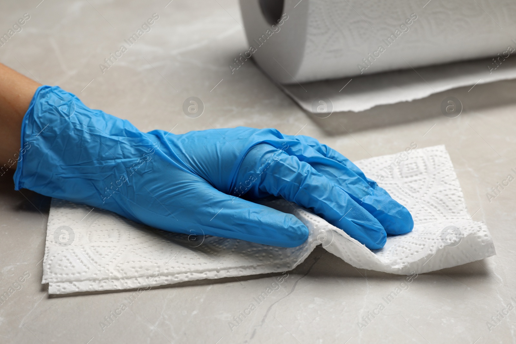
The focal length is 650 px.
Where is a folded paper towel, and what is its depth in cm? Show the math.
Position in the image: (215, 257)
Endpoints: (45, 263), (485, 226)
Apparent size = √((485 − 45)² + (263 − 226)²) = 442 px
Real size ≈ 24.4 cm
Depth = focal length × real size ÷ apparent size = 650 × 24.4 ÷ 442 = 35.9 cm
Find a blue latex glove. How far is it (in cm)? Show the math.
Position in the image: (196, 176)
Endpoints: (23, 145), (410, 216)
Apparent size = √((410 − 23)² + (216 − 145)²) = 393 px
Real size ≈ 22.5 cm
Depth = focal length × real size ÷ apparent size = 650 × 22.5 ÷ 393 = 37.2 cm
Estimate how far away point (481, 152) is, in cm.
44.4
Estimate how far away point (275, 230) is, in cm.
34.5
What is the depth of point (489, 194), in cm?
40.7
